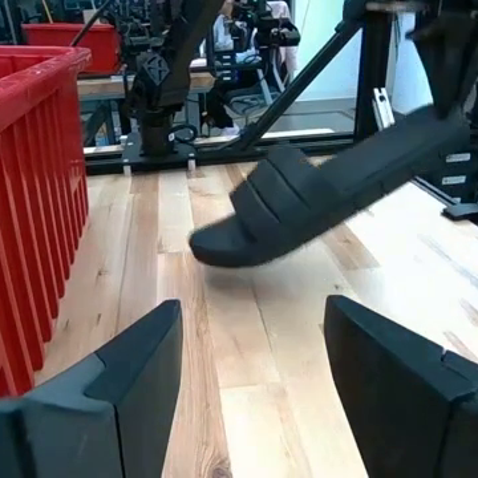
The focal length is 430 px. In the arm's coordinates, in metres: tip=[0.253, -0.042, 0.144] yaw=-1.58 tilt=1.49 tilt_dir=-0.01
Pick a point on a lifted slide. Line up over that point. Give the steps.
Lifted slide: pixel (323, 186)
Where the gripper would land: below the image
Error right in the image ~ 0.074 m
Error up in the image ~ 0.247 m
Image right, in the arm's axes = (cos(yaw), sin(yaw)) = (cos(-1.58), sin(-1.58)) = (-0.009, -1.000)
Image up, in the arm's axes = (-sin(yaw), cos(yaw)) = (1.000, -0.009)
Move = error right * image right + error up * image up = 0.074 * (-0.009, -1.000) + 0.247 * (1.000, -0.009) = (0.246, -0.076) m
Goal = tip + move = (0.253, -0.042) + (0.246, -0.076) = (0.499, -0.118) m
Distance to move = sqrt(0.246**2 + (-0.076)**2) = 0.257 m
Lined up before moving (within 0.02 m)? 0.257 >= 0.02, so no
